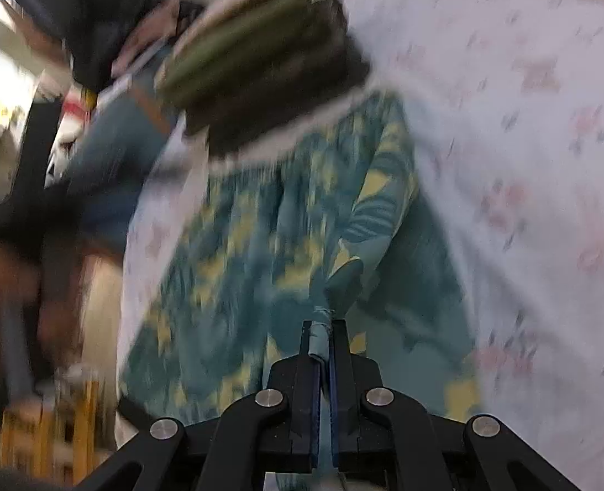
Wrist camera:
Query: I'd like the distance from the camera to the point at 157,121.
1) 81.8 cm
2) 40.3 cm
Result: 1
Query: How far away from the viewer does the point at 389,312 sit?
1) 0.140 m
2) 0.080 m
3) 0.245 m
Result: 3
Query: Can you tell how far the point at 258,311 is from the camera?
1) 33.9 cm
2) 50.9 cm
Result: 1
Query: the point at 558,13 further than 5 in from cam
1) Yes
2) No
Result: 1
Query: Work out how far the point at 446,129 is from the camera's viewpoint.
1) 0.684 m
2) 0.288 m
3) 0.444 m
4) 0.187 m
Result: 2
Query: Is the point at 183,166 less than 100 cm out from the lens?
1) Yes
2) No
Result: 1
